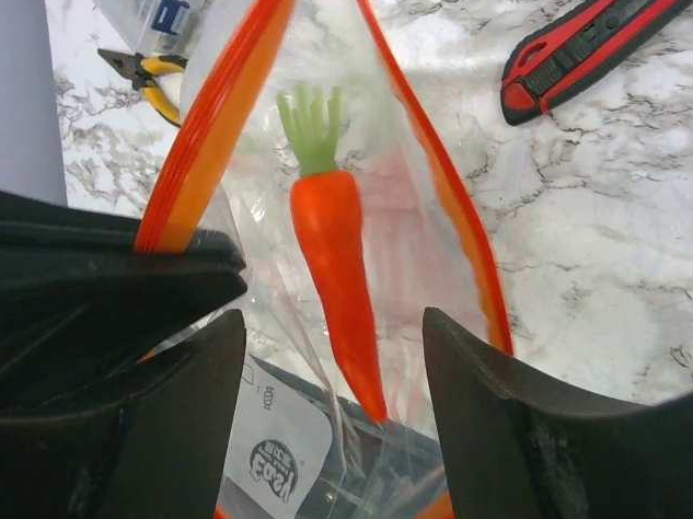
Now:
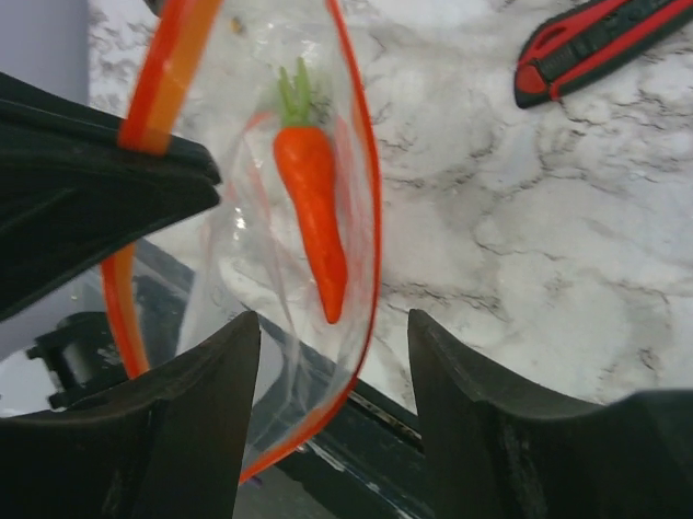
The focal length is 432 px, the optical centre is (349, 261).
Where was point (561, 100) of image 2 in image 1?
[551, 112]
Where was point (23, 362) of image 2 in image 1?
hidden
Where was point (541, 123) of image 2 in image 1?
[533, 137]
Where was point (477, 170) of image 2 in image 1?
[476, 190]
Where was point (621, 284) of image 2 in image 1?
[640, 285]
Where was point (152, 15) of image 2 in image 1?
[122, 79]
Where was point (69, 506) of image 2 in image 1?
on the gripper
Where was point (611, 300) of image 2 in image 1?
[632, 303]
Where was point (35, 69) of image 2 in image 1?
[5, 145]
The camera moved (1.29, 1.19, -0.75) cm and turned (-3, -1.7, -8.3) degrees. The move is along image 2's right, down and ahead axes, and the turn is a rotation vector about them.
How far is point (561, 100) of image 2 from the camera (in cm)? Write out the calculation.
In image 1: (551, 112)
Lens distortion: small
With the camera's turn undone = (551, 112) rotated by (3, 1.7, 8.3) degrees = (593, 117)
Disparity in x = 593 − 561 = 32 px
Pixels from centre = 593 − 349 = 244 px
Depth = (focal length × move right − pixels from centre × move ahead) / disparity = (432 × 1.29 − 244 × (-0.75)) / 32 = (557.28 − (-183)) / 32 = 740.28 / 32 = 23.1 cm
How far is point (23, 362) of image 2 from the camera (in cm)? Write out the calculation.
In image 1: hidden, so can't triangulate
Depth by eye ≈ 35.6 cm
